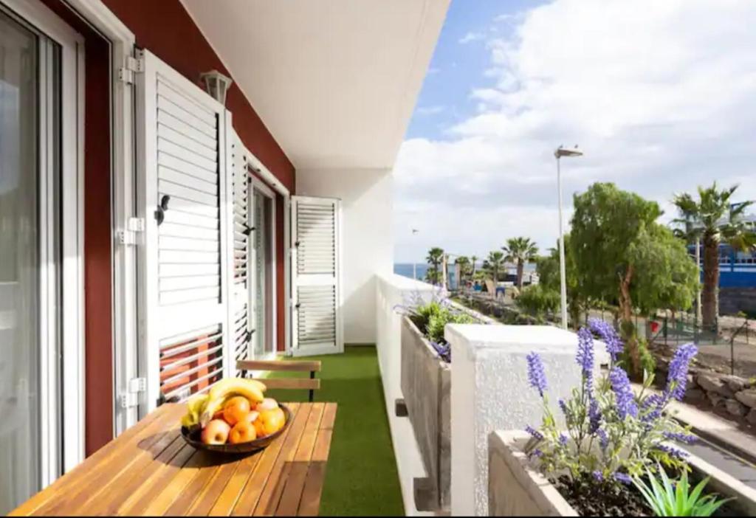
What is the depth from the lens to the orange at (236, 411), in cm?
110.0
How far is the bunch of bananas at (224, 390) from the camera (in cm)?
115.8
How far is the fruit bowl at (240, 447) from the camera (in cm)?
102.3
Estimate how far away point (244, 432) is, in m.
1.033
